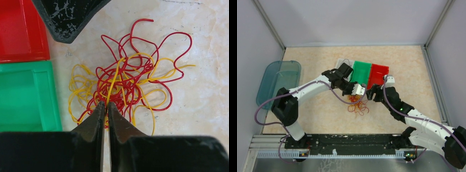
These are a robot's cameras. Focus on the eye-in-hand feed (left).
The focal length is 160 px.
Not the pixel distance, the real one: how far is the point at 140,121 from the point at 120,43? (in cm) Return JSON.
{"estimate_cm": 12.8}
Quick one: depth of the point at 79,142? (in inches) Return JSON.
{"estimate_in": 1.5}
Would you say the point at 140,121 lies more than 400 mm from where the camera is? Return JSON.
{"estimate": false}
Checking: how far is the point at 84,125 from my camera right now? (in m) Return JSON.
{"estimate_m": 0.089}
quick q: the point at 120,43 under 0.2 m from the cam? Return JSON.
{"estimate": false}
